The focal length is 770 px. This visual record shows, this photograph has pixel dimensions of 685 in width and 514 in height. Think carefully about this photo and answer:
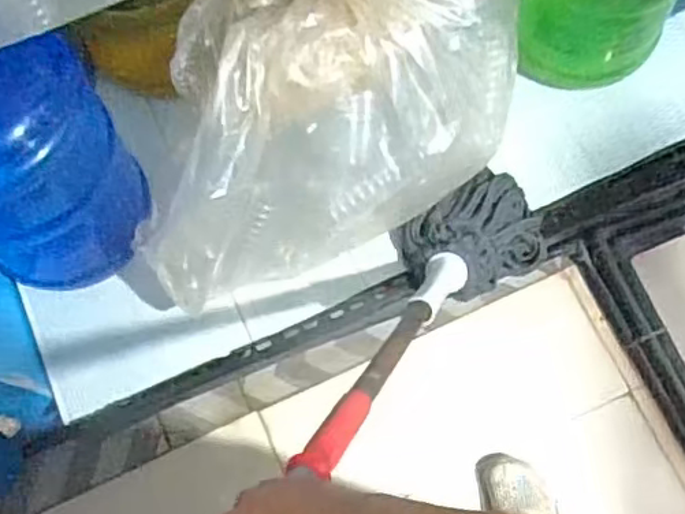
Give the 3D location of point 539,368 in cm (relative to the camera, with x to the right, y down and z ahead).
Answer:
(35.9, 20.4, 140.8)

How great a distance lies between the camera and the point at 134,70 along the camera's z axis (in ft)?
4.034

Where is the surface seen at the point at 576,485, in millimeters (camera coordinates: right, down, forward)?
(417, 410, 1370)

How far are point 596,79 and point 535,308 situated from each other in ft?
1.337

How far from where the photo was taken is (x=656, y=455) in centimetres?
130.8

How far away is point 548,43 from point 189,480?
91.7cm

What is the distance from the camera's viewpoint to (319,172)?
1028mm

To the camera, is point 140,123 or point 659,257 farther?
point 659,257

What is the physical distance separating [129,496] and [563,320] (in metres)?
0.814

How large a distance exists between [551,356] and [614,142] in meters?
0.387

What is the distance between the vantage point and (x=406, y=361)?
4.788 feet

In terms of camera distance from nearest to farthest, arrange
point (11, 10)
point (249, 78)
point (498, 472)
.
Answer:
point (11, 10) < point (249, 78) < point (498, 472)

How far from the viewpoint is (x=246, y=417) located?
129.5 centimetres

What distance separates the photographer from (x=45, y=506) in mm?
1228

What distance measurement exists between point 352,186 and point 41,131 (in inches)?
15.51

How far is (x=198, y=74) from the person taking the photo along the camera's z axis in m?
0.954

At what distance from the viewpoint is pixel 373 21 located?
91.2 cm

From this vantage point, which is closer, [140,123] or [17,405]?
[17,405]

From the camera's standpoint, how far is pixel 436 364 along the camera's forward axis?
144.7 centimetres

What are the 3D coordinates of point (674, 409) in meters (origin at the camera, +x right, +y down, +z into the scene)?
(0.556, 0.257, 1.294)

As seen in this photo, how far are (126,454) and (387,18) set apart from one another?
2.650 ft

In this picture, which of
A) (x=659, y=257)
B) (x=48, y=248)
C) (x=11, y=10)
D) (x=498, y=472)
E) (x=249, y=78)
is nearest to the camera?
(x=11, y=10)

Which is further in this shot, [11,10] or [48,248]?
[48,248]
